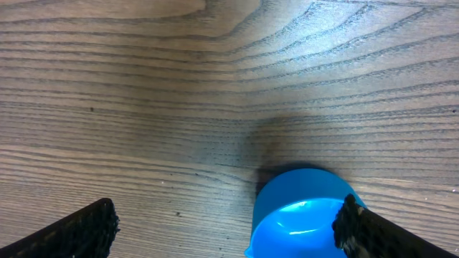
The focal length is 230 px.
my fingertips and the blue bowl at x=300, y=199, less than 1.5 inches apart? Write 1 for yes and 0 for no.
0
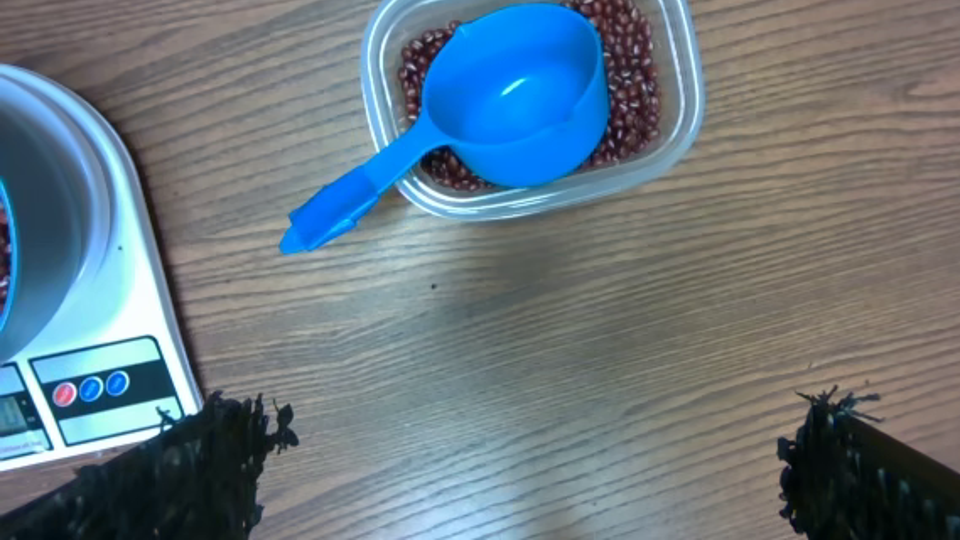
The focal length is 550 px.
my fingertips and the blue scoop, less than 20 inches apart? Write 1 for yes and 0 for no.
1
